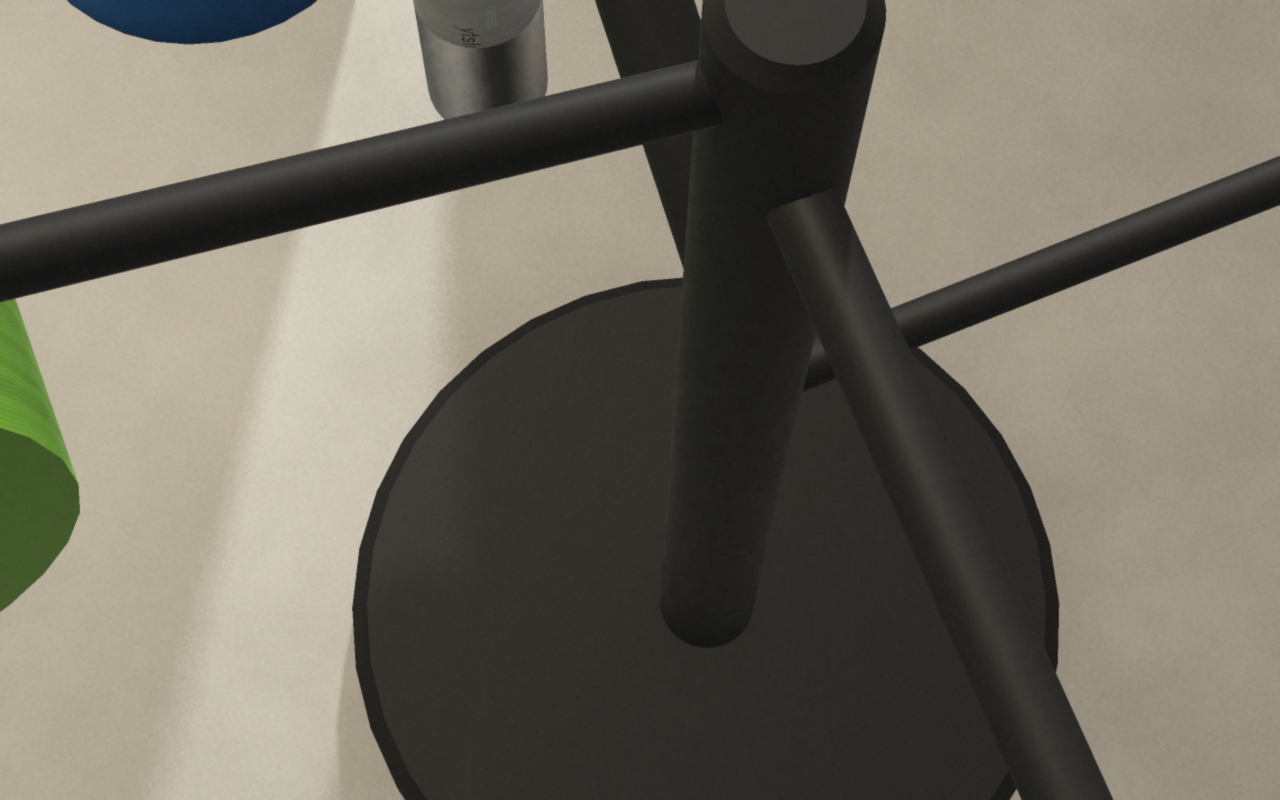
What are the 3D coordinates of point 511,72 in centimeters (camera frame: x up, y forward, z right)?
(5.4, 40.0, -2.1)

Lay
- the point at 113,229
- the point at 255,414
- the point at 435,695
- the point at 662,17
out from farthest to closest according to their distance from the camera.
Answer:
1. the point at 255,414
2. the point at 435,695
3. the point at 662,17
4. the point at 113,229

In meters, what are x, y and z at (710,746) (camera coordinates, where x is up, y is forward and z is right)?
(-0.062, 0.434, 0.013)

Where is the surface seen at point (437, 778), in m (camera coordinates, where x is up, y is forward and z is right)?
(-0.067, 0.432, -0.036)

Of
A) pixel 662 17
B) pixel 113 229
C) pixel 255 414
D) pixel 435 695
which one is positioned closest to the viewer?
pixel 113 229

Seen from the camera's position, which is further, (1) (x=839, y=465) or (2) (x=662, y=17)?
(1) (x=839, y=465)

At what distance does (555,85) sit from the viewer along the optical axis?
491 millimetres

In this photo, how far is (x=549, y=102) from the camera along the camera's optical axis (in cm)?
22.8

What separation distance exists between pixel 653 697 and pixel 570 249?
0.10 meters

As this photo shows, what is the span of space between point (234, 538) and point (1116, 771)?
0.17m

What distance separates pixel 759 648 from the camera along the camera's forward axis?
44.0 centimetres

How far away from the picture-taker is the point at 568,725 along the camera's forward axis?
1.428 ft

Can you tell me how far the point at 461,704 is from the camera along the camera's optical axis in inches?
17.18

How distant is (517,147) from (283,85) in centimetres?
27.4

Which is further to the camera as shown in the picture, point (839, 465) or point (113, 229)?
point (839, 465)

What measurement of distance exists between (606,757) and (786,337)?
0.17 metres

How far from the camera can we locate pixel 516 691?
0.44 meters

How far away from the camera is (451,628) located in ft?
1.45

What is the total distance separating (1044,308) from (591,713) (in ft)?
0.40

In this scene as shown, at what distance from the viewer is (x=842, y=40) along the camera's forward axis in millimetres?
222

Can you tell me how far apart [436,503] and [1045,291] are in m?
0.15

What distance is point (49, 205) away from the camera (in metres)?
0.48

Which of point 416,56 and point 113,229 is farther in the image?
point 416,56
